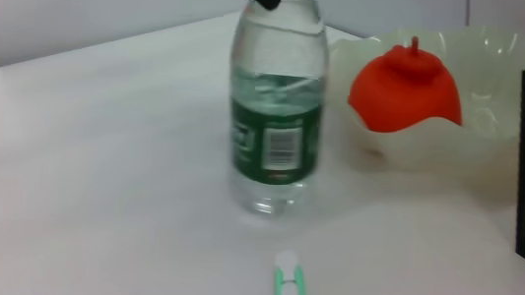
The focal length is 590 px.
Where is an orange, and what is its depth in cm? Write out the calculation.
Position in the image: (403, 88)
Edge pixels: (349, 90), (453, 79)
Size in the image = √((453 - 349)² + (90 - 79)²) = 105 px
Physical size ≈ 7.7 cm
Distance = focal length · physical size / size in the image = 590 · 7.7 / 105 = 43.3 cm
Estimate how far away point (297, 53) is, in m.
0.351
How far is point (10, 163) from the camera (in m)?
0.503
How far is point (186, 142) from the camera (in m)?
0.507
